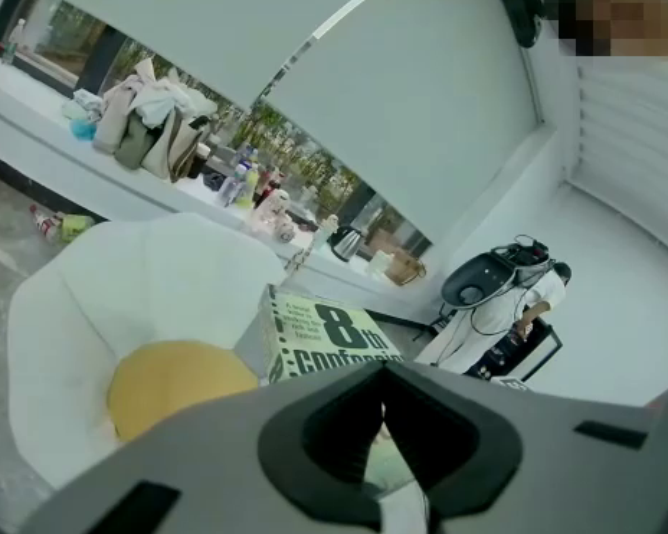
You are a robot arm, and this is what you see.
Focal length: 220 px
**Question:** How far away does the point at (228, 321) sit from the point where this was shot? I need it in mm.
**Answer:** 673 millimeters.

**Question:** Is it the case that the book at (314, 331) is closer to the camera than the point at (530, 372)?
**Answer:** Yep.

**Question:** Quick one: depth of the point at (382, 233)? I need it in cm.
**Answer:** 169.9 centimeters.

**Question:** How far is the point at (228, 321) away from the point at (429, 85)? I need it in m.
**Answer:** 1.525 meters.

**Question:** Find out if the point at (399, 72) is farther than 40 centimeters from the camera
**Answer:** Yep.

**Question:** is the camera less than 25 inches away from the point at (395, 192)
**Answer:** Nope.

